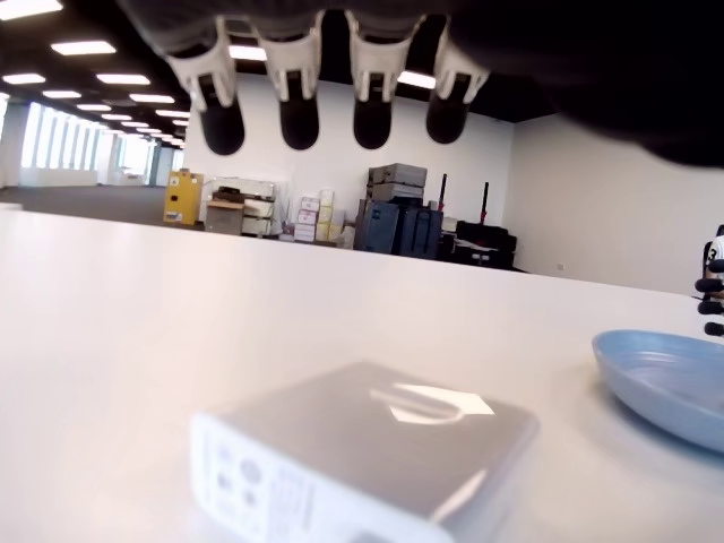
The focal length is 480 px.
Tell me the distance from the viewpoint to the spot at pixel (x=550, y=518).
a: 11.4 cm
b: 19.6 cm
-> a
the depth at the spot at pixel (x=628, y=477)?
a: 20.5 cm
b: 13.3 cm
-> b
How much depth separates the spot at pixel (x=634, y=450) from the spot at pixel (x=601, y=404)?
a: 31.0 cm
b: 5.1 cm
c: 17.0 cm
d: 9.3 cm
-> b
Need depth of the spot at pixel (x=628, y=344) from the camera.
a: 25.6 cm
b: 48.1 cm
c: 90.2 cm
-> a
